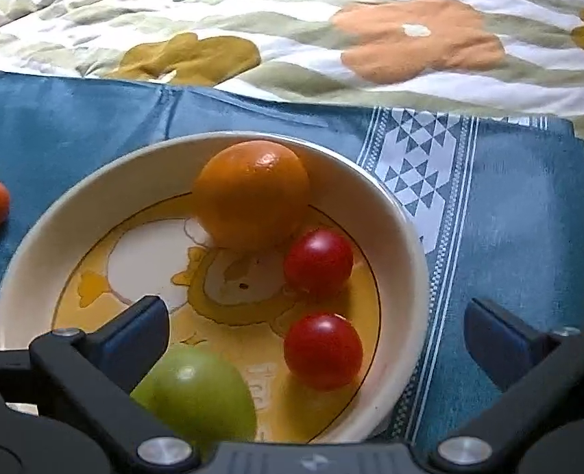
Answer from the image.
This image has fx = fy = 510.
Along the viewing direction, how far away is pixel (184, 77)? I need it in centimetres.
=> 75.2 centimetres
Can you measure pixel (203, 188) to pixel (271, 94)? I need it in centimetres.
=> 47.5 centimetres
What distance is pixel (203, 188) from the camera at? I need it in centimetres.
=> 25.3 centimetres
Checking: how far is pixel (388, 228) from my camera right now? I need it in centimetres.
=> 23.6 centimetres
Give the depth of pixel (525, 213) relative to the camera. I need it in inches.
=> 10.2 inches
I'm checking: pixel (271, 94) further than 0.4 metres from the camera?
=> yep
